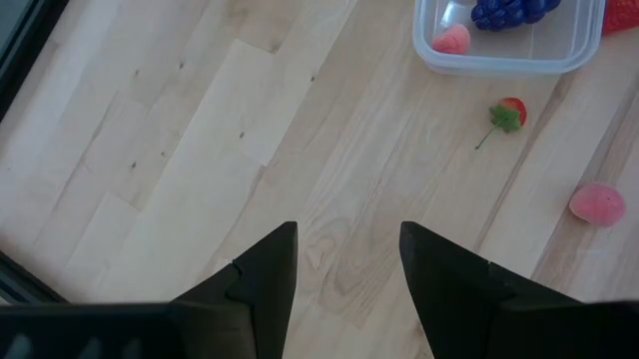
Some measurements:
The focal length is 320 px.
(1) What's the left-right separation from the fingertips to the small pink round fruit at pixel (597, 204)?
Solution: 18.8 centimetres right
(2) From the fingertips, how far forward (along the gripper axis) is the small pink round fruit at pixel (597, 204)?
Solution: ~11.5 centimetres
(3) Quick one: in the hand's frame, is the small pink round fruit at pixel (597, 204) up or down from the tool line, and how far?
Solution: 3.9 centimetres down
